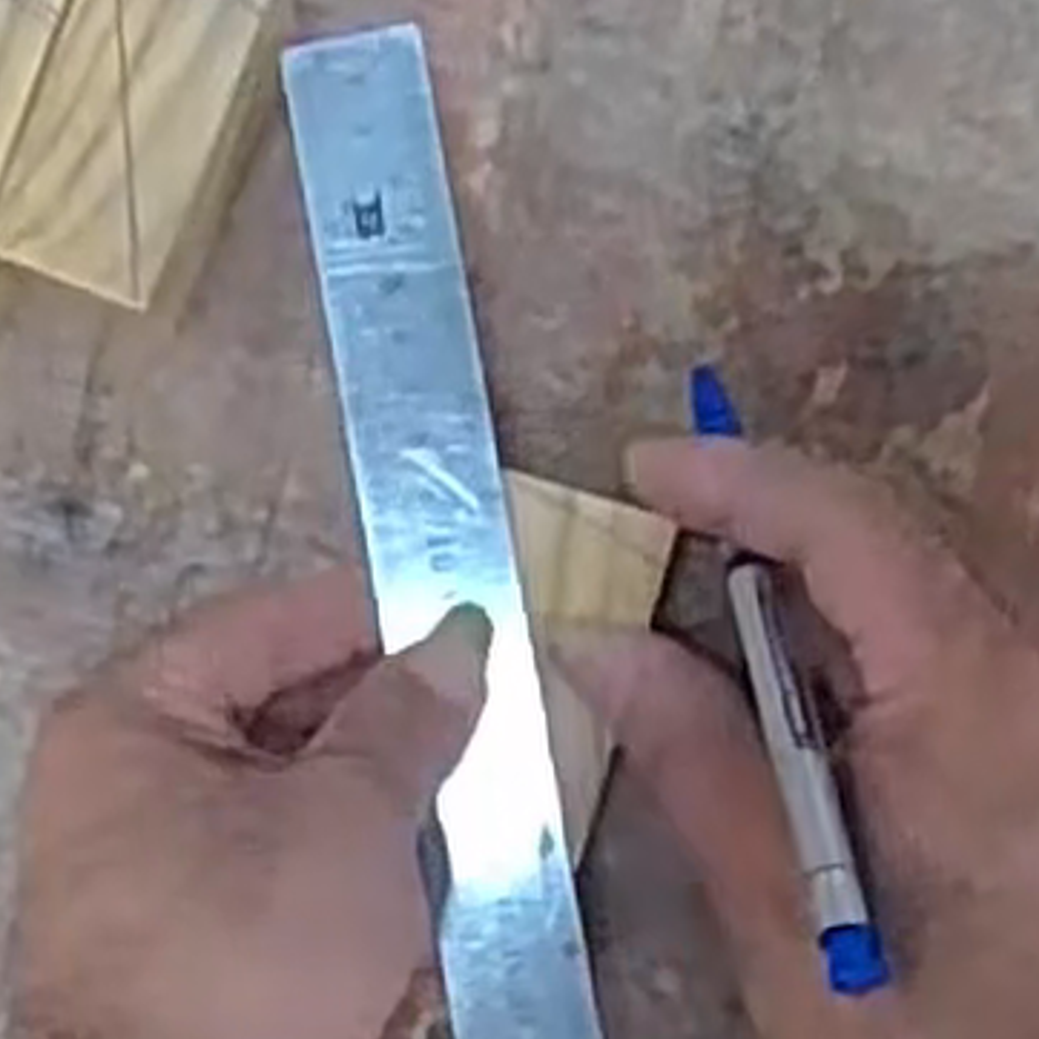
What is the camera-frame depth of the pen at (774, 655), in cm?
38.6
